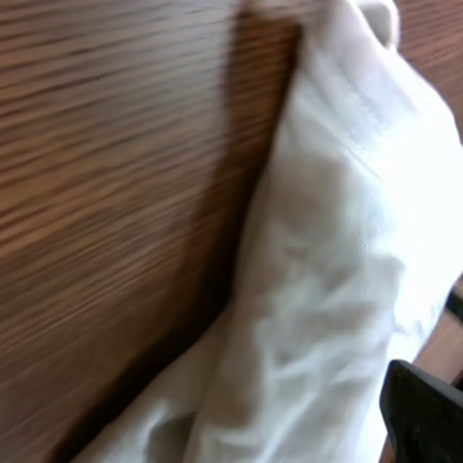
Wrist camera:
What distance separates the white fabric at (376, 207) from the camera?
about 15.1 cm

Measure the sideways offset of the white fabric from the jaws.
7.1 cm to the right

Looking at the wrist camera feed, what's the up/down separation between the white fabric and the gripper's pointing line?
1.4 cm up

